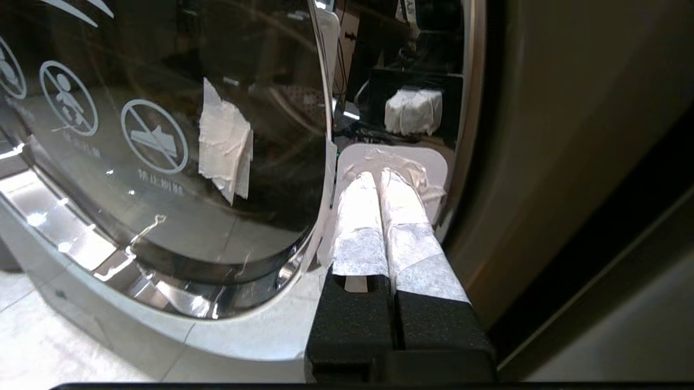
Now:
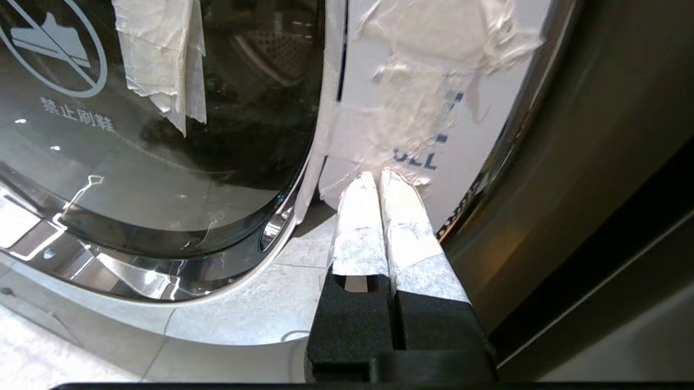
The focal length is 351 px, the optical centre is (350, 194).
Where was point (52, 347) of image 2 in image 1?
[85, 347]
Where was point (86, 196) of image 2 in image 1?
[152, 232]
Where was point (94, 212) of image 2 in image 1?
[157, 245]
